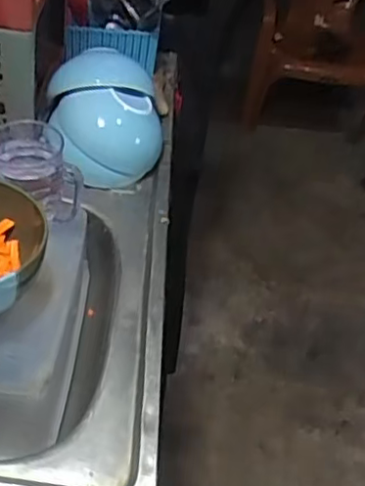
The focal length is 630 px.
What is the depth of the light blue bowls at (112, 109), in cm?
95.7
